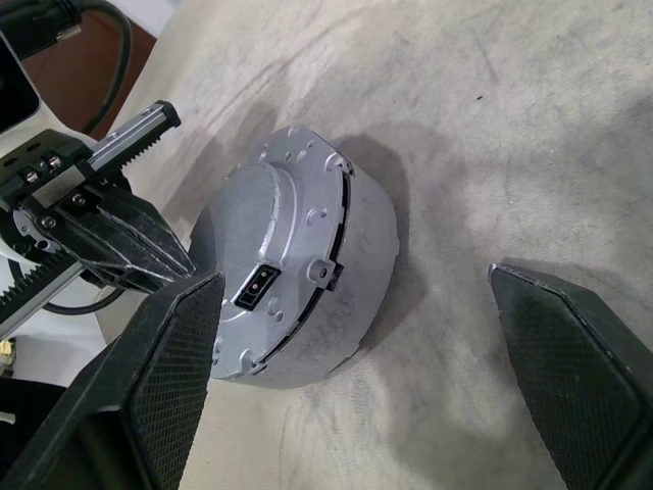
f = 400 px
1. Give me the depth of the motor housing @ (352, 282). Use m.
Depth: 0.115 metres.
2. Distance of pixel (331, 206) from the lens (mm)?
Its depth is about 113 millimetres.
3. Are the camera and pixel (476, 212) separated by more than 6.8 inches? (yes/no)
no
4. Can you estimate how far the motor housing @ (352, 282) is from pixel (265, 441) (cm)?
Close to 8.3 centimetres.
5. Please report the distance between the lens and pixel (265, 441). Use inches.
Estimated at 6.1 inches.
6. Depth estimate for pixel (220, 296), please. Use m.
About 0.097 metres.
